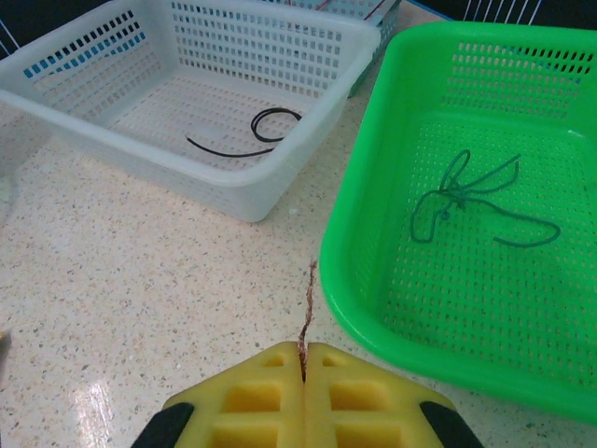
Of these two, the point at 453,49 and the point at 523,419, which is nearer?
the point at 523,419

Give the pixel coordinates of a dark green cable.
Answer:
(476,200)

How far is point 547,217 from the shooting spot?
1.113 feet

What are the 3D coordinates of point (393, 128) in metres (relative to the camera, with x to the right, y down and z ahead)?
(0.088, -0.094, 0.344)

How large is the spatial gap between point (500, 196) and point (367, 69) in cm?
25.5

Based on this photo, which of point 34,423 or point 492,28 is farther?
point 492,28

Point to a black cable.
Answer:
(254,130)

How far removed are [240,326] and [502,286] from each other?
0.719 ft

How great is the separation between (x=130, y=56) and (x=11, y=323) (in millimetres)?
355

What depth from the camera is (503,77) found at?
1.299 ft

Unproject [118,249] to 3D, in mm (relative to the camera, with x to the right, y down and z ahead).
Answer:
(-176, 21, 354)

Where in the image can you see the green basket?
[373, 309]

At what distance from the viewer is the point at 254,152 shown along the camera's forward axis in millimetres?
417

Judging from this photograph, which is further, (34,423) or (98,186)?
(98,186)

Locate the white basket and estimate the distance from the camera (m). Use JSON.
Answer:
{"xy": [187, 172], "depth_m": 0.264}

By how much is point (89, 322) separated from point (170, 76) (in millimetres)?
370

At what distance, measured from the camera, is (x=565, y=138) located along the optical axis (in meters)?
0.400

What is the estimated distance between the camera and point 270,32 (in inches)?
17.15

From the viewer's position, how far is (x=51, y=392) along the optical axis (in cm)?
27.6

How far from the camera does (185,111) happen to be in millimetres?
474

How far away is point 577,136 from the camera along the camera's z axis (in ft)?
1.301

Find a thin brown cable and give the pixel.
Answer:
[310,302]
